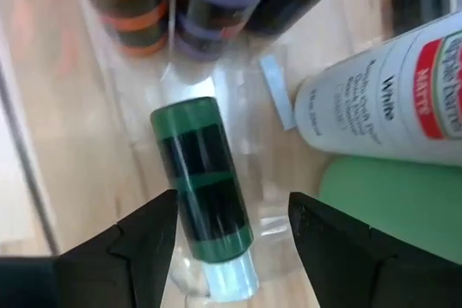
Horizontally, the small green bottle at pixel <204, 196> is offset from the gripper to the left.
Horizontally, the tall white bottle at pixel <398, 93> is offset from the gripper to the right.
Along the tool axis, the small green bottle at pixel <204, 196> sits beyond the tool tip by 0.6 centimetres.
